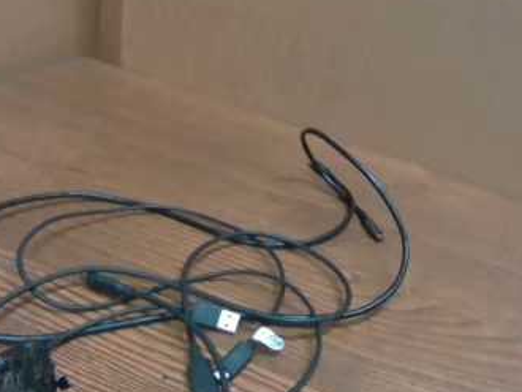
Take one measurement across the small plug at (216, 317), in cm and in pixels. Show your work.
Actual size ~ 3.2 cm
Edges: (191, 309), (238, 324)
Apparent size = sqrt((238 - 191)**2 + (324 - 309)**2) = 49 px
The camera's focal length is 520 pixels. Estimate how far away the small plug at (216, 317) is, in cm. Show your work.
Depth = focal length * actual size / apparent size = 520 * 3.2 / 49 = 34.0 cm
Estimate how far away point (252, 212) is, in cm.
46.4
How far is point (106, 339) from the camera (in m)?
0.307
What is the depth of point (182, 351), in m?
0.312
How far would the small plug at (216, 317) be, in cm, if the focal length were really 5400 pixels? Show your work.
Depth = focal length * actual size / apparent size = 5400 * 3.2 / 49 = 352.7 cm
